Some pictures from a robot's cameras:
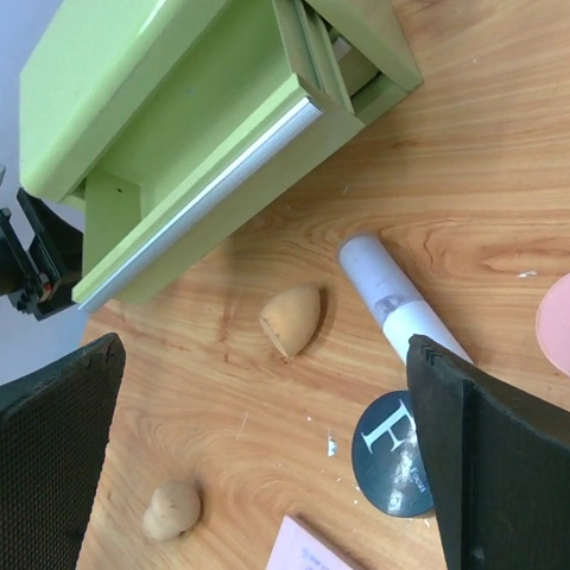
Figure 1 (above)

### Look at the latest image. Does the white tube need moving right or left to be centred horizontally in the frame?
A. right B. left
B

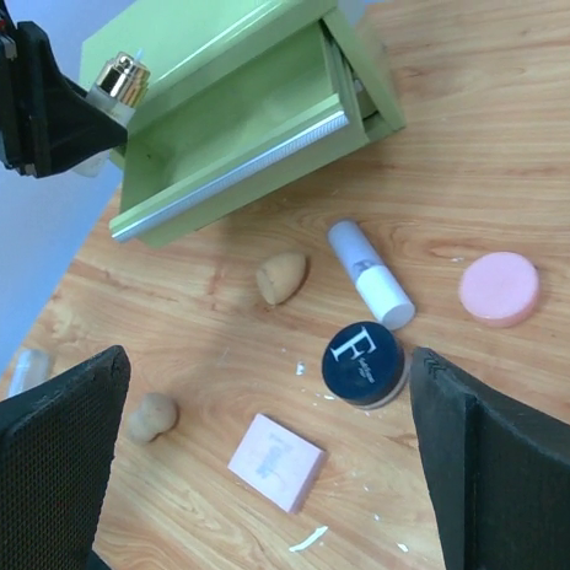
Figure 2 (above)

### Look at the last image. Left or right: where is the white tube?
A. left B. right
B

